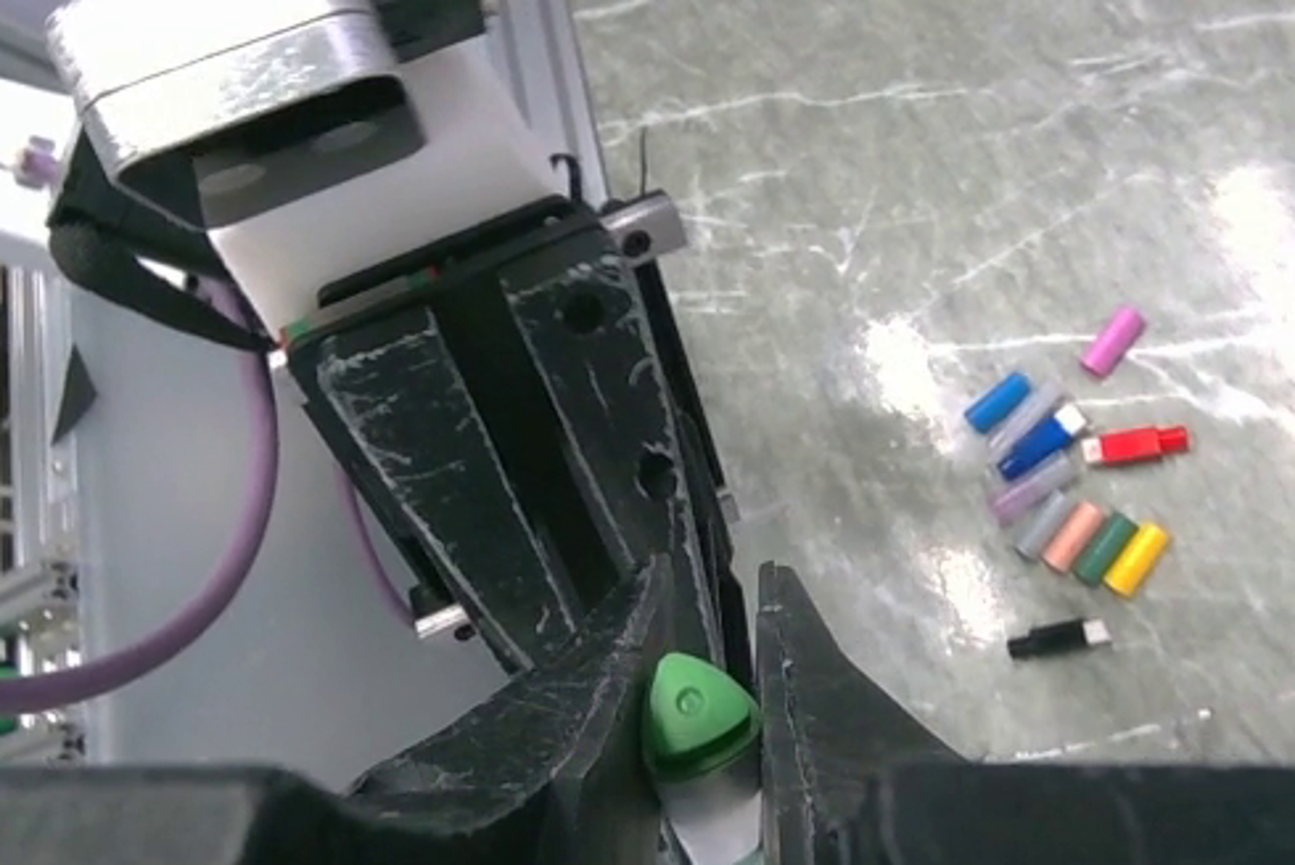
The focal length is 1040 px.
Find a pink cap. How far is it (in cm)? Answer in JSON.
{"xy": [1121, 329], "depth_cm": 43.8}
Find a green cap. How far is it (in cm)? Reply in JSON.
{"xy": [699, 723], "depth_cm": 11.2}
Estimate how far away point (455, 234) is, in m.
0.190
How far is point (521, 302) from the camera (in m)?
0.175
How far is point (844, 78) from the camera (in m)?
0.533
